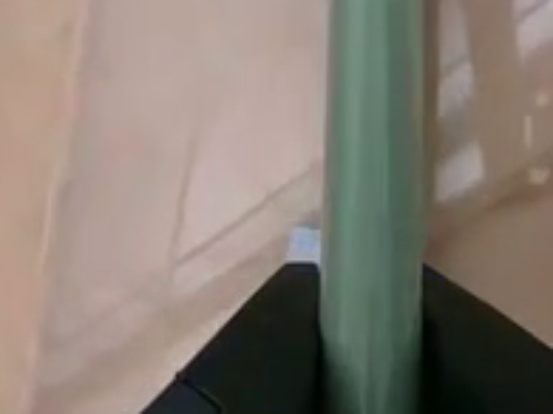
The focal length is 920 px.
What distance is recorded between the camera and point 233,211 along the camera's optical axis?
17.7 cm

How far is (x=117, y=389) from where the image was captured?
18.9 centimetres

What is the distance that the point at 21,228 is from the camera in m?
0.197

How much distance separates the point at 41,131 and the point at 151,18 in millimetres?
35

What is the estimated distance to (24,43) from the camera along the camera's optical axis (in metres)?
0.195

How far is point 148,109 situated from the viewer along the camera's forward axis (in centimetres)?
18.4

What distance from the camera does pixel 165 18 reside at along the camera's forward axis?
181 millimetres

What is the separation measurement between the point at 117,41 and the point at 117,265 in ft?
0.150

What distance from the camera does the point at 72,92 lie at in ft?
0.627

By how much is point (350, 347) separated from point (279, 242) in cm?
8.5

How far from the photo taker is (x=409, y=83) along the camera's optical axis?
0.315ft

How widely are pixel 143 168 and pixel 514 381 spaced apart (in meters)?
0.121

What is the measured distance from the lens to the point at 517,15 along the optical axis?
158 millimetres

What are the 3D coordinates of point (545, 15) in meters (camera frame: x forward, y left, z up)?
(0.156, -0.046, 0.033)

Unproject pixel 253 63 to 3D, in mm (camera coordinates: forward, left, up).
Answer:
(174, 4, 27)

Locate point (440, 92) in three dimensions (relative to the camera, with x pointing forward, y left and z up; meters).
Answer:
(0.163, -0.029, 0.021)
